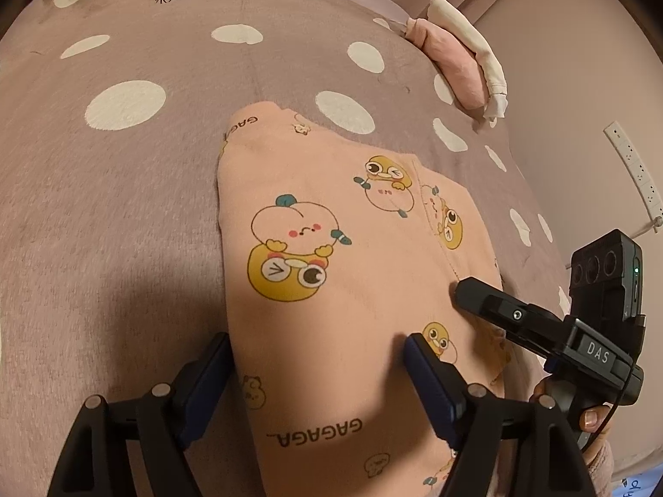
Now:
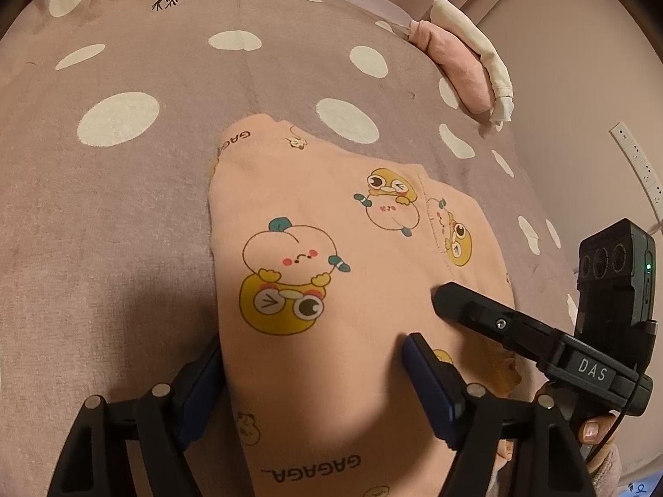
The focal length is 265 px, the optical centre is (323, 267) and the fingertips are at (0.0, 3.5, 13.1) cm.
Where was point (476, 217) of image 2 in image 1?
[467, 205]
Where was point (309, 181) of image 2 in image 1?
[312, 162]
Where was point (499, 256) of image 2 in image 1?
[488, 242]
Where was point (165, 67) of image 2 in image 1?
[171, 58]
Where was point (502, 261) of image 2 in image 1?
[490, 246]
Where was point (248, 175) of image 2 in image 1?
[256, 156]
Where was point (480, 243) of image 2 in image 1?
[470, 229]
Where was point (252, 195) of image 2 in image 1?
[260, 173]
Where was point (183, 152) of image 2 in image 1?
[192, 136]
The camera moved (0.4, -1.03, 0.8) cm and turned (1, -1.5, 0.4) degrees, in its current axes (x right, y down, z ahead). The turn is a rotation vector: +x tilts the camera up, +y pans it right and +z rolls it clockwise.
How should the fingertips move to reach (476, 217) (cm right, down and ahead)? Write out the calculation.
Same point in image 1: (467, 205)
Lens distortion: too large to triangulate
Depth by eye ≈ 17.4 cm
Right of the camera ≈ 11.6 cm
Down from the camera ≈ -3.8 cm
From the fingertips = (right, down, depth) - fingertips = (11.6, -3.8, 17.4) - (0.0, 3.5, 13.1) = (11.6, -7.3, 4.3) cm
Between the fingers? no
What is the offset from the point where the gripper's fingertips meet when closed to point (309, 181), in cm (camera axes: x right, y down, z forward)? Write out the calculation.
Same point in image 1: (312, 162)
Lens distortion: too large to triangulate
Depth by eye ≈ 12.5 cm
Right of the camera ≈ -0.7 cm
Down from the camera ≈ -4.3 cm
From the fingertips = (right, down, depth) - fingertips = (-0.7, -4.3, 12.5) - (0.0, 3.5, 13.1) = (-0.7, -7.8, -0.6) cm
Between the fingers? no
